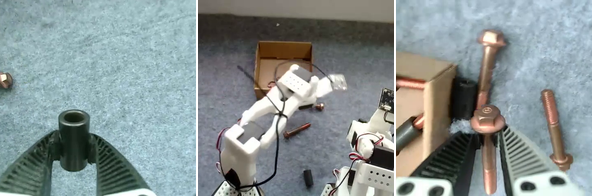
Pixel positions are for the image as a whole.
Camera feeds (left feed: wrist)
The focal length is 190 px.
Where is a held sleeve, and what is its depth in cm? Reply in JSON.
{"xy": [74, 147], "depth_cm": 10.9}
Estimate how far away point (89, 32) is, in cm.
23.1
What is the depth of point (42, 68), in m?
0.227
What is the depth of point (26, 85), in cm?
22.5
